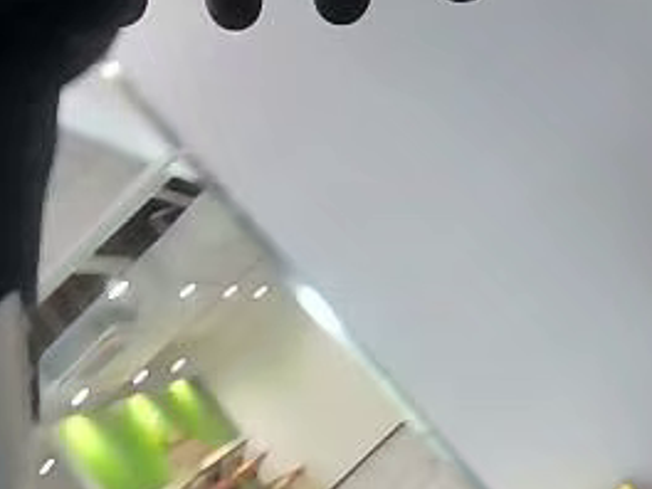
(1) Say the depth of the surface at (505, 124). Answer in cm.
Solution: That's 111.4 cm.
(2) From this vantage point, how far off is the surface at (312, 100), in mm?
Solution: Depth: 1187 mm.
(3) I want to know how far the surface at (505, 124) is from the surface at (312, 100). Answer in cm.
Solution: Roughly 30.1 cm in a straight line.
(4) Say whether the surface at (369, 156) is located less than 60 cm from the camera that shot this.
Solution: No.
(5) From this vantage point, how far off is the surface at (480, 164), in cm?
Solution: 114.3 cm or so.
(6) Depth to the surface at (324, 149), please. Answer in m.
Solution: Around 1.209 m.
